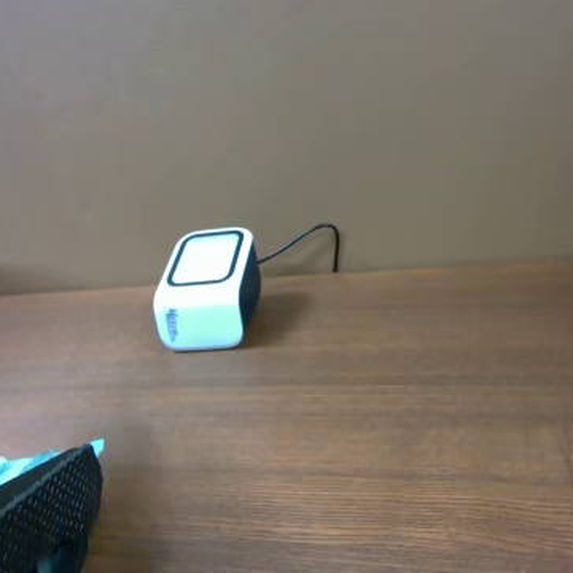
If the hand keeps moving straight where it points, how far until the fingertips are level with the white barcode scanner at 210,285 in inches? Approximately 15.2 inches.
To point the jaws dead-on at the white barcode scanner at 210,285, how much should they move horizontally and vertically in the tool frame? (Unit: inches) Left by 5.4 inches, then down by 5.5 inches.
